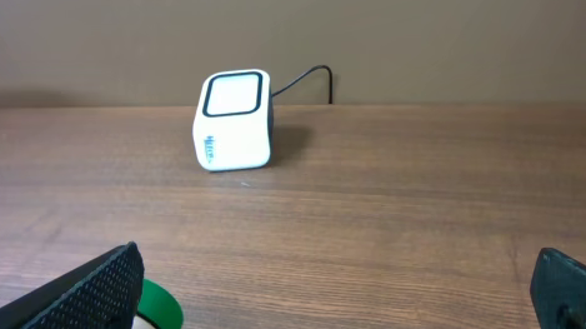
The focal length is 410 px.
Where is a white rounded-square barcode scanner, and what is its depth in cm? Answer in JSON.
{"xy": [234, 119], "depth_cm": 48.2}
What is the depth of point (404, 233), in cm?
37.2
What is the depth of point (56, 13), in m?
0.67
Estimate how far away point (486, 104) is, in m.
0.60
